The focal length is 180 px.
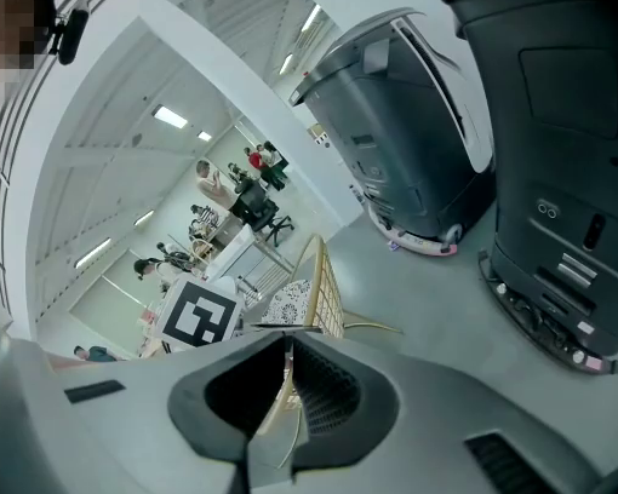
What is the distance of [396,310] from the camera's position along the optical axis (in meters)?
0.896

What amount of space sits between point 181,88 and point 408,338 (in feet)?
13.427

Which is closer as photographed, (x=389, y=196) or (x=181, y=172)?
(x=389, y=196)

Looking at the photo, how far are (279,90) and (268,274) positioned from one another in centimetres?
563.7

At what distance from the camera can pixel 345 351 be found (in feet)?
0.268

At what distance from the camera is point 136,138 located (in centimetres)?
152.8

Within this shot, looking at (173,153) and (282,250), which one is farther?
(173,153)

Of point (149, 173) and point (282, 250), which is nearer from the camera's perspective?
point (282, 250)

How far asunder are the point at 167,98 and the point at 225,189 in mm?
1856

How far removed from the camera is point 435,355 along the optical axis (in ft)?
2.133

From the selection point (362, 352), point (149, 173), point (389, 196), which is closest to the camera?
point (362, 352)

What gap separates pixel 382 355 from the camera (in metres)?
0.076

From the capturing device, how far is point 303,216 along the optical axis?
309.8 centimetres

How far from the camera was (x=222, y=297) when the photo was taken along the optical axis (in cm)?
15.1

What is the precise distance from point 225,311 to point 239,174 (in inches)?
233.40

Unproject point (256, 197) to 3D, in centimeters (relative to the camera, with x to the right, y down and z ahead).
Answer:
(-91.4, -86.2, 305.0)

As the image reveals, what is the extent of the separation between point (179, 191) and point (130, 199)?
146.5 centimetres

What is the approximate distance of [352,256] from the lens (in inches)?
52.69

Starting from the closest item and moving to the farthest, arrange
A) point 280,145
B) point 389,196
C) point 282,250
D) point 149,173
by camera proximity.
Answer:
point 389,196 < point 280,145 < point 282,250 < point 149,173

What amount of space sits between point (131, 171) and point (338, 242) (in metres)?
4.125

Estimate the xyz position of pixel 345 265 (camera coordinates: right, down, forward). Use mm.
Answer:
(269, 136, 1323)

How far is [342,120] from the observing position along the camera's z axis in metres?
0.655

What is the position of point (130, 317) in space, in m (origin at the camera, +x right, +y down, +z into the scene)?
(-4.594, 1.907, 3.332)
